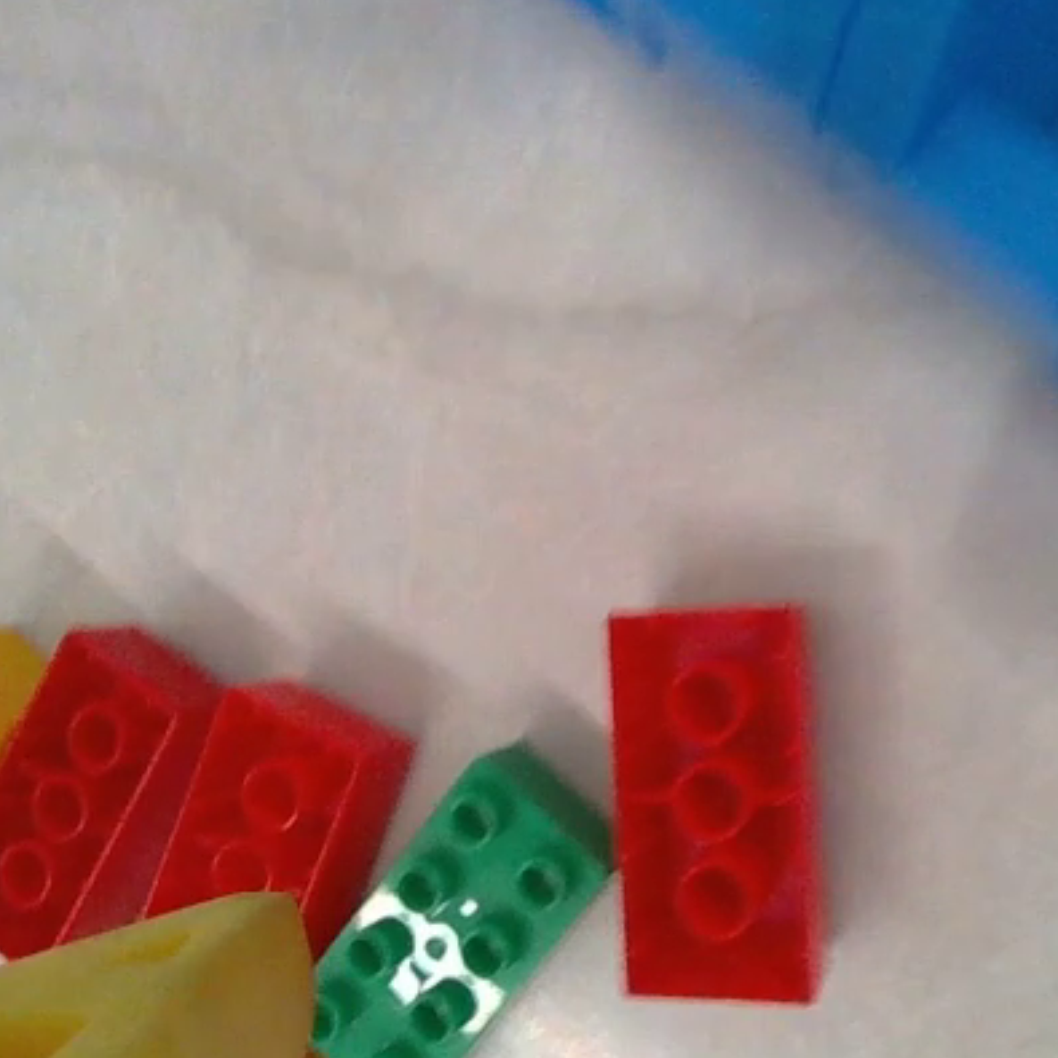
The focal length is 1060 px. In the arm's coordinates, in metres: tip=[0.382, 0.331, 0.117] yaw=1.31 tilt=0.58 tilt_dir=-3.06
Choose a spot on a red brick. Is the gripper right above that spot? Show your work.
Red brick: at (716, 802)
Spot straight below the gripper: (801, 807)
Offset right in the image ≈ -0.015 m
Offset up in the image ≈ 0.000 m
Image right, in the arm's axes = (cos(yaw), sin(yaw)) = (cos(1.31), sin(1.31)) = (0.258, 0.966)
Image up, in the arm's axes = (-sin(yaw), cos(yaw)) = (-0.966, 0.258)
Move = offset right × image right + offset up × image up = -0.015 × (0.258, 0.966) + 0.000 × (-0.966, 0.258) = (-0.004, -0.014) m
New position = tip + move = (0.382, 0.331) + (-0.004, -0.014) = (0.378, 0.317) m
Length of the move = √((-0.004)² + (-0.014)²) = 0.015 m
Lined up (within 0.02 m)? 0.015 < 0.02, so yes
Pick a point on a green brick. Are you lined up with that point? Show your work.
Green brick: at (462, 925)
Spot straight below the gripper: (801, 807)
Offset right in the image ≈ -0.061 m
Offset up in the image ≈ -0.023 m
Image right, in the arm's axes = (cos(yaw), sin(yaw)) = (cos(1.31), sin(1.31)) = (0.258, 0.966)
Image up, in the arm's axes = (-sin(yaw), cos(yaw)) = (-0.966, 0.258)
Move = offset right × image right + offset up × image up = -0.061 × (0.258, 0.966) + (-0.023) × (-0.966, 0.258) = (0.006, -0.065) m
New position = tip + move = (0.382, 0.331) + (0.006, -0.065) = (0.388, 0.266) m
Length of the move = √(0.006² + (-0.065)²) = 0.065 m
Lined up (within 0.02 m)? 0.065 ≥ 0.02, so no
